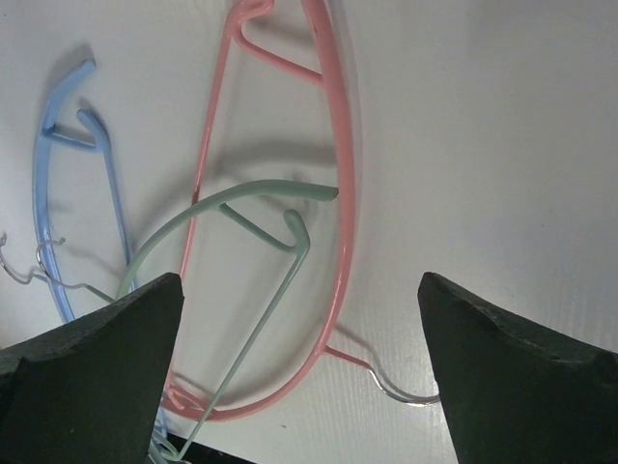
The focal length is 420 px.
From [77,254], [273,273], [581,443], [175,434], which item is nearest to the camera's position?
[581,443]

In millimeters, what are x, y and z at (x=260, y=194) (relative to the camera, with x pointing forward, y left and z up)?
(243, 29, 22)

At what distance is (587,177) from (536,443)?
0.135m

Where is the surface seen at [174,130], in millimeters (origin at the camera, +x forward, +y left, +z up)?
(250, 81, 61)

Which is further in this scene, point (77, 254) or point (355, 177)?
point (77, 254)

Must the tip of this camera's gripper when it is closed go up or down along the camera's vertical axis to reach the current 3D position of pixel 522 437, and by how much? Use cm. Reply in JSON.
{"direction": "down", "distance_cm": 2.2}

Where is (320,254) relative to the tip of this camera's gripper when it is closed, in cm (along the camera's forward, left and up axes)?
(9.8, -1.0, 0.4)

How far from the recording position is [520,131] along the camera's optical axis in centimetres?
17.3

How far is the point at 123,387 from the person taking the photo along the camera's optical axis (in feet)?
0.325

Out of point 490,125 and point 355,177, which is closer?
point 490,125

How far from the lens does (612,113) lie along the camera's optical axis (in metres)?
0.157

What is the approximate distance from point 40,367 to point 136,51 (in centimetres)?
21.4

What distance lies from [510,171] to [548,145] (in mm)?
18

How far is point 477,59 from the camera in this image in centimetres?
16.8

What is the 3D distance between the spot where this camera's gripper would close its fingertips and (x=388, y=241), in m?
0.088

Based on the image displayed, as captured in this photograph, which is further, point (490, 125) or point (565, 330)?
point (565, 330)

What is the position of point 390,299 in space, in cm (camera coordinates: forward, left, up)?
(24.1, -4.7, -3.9)

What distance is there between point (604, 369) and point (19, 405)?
0.091 metres

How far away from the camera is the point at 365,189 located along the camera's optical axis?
215 millimetres

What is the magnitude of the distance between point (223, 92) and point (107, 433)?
7.02 inches

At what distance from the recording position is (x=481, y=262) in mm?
207

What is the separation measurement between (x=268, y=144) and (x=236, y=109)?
2.6 cm

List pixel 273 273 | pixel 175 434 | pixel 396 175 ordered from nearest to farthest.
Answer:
pixel 396 175, pixel 273 273, pixel 175 434

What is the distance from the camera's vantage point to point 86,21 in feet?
0.786

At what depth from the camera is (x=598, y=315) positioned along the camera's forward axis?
7.69 inches

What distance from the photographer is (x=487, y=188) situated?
19.0cm

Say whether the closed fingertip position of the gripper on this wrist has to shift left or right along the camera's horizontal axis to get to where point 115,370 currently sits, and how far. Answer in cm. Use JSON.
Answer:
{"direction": "left", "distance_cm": 4.1}
